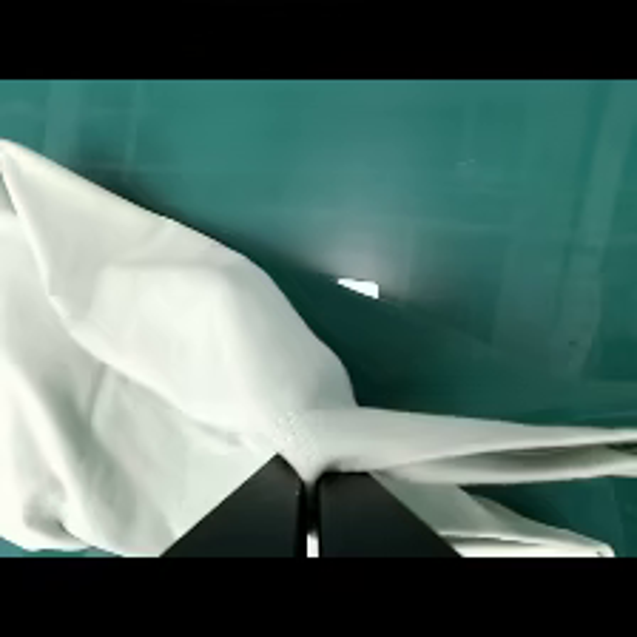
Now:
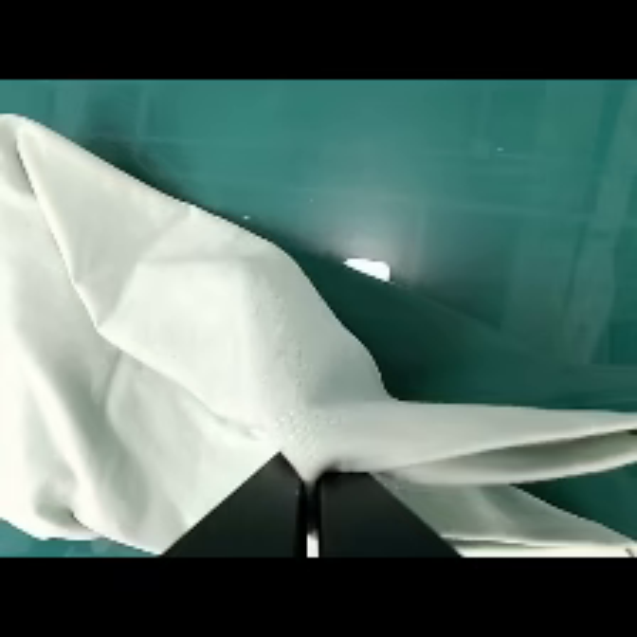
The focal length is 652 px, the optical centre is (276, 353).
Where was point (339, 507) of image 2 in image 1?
on the gripper
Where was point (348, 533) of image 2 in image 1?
on the gripper
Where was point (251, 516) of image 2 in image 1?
on the gripper
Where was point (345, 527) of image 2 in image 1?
on the gripper
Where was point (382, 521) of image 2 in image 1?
on the gripper
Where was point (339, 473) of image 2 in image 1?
on the gripper
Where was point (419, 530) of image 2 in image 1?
on the gripper
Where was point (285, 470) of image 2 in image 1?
on the gripper
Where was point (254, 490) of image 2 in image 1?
on the gripper
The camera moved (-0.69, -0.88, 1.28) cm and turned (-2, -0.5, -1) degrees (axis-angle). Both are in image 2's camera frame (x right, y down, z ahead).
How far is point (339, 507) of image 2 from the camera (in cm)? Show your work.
In image 1: it moves with the camera, so can't triangulate
Estimated depth ≈ 12.3 cm
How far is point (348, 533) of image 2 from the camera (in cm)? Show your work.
In image 1: it moves with the camera, so can't triangulate
Estimated depth ≈ 11.3 cm
